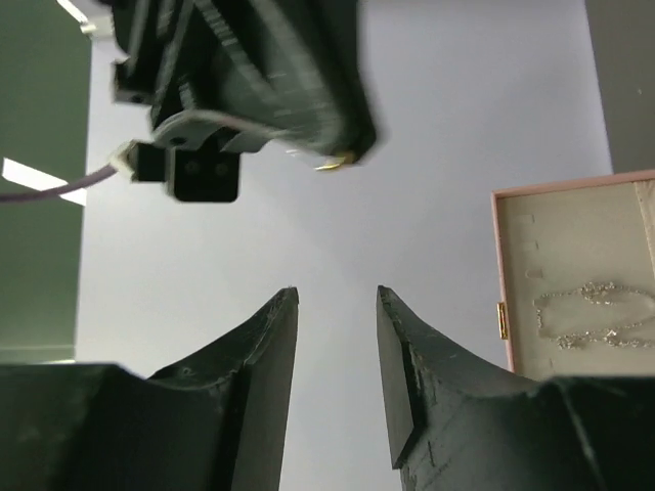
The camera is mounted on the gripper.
Give me the side offset to the pink jewelry box located at (569, 235), measured from the fingertips. (in cm)
I'd say 20.3 cm to the right.
Does the TCP fall short of the pink jewelry box located at (569, 235) after 30 cm along its heading? Write 1 for yes and 0 for no.
0
